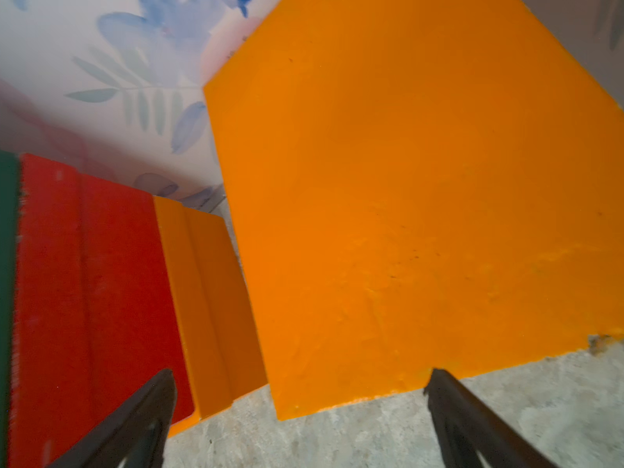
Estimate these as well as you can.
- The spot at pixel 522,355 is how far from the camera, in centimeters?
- 13 centimeters.
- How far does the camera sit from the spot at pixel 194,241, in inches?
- 14 inches.
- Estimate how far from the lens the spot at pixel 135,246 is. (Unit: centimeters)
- 28 centimeters.
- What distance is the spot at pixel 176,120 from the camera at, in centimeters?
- 34 centimeters.
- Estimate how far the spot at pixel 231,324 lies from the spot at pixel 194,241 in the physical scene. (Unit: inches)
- 4 inches.
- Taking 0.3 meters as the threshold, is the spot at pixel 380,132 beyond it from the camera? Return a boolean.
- False
